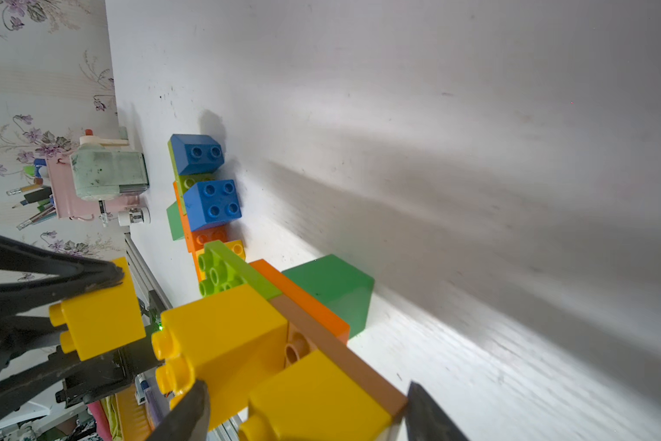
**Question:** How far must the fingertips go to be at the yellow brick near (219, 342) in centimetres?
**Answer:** 3.2 centimetres.

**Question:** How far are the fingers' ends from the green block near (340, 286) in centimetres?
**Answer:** 6.0 centimetres.

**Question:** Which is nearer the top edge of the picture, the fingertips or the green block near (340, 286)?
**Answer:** The green block near (340, 286).

